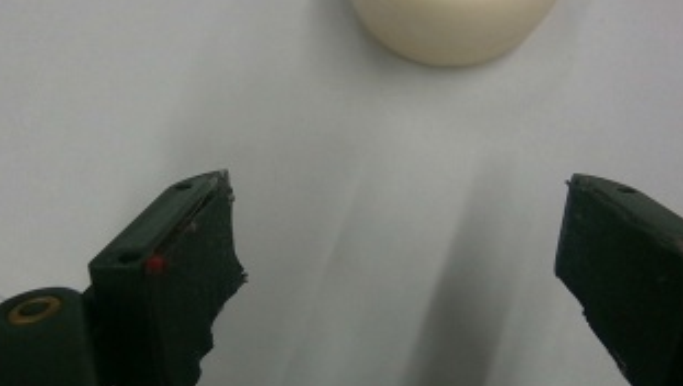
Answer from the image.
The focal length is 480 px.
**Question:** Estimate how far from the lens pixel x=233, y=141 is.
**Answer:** 155 millimeters

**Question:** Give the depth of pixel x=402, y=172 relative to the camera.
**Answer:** 146 millimeters

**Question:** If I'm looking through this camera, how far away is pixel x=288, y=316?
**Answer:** 139 millimeters

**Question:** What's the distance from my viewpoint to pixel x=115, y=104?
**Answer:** 163 millimeters

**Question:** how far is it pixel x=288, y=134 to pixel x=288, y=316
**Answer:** 56 millimeters

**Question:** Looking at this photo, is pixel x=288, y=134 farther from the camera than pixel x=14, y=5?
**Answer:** no

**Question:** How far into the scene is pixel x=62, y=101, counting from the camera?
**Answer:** 166 millimeters

